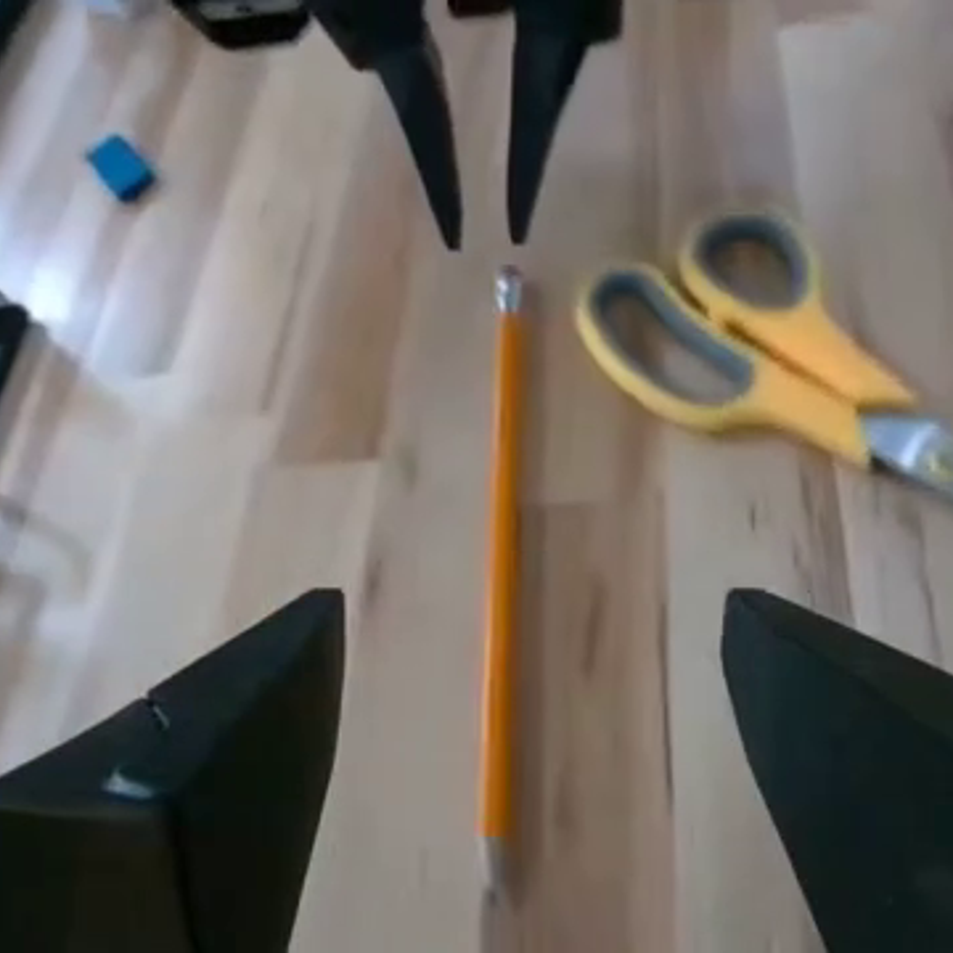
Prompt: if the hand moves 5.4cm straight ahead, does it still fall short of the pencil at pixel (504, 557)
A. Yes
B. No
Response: A.

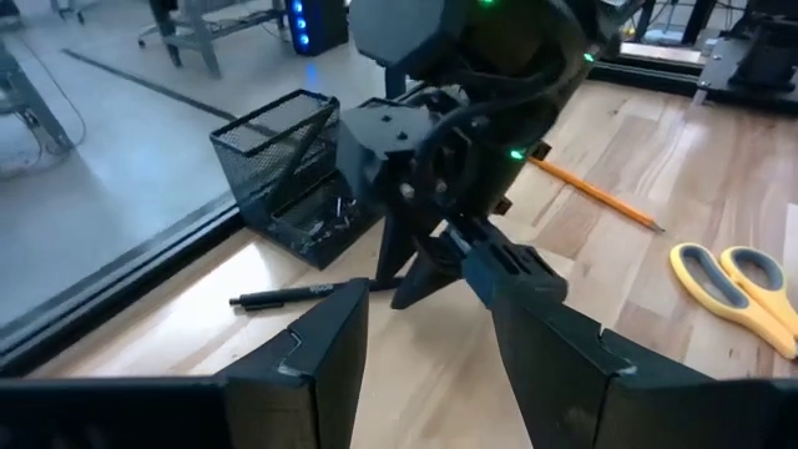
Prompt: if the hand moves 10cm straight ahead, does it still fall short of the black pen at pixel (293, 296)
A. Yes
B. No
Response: A.

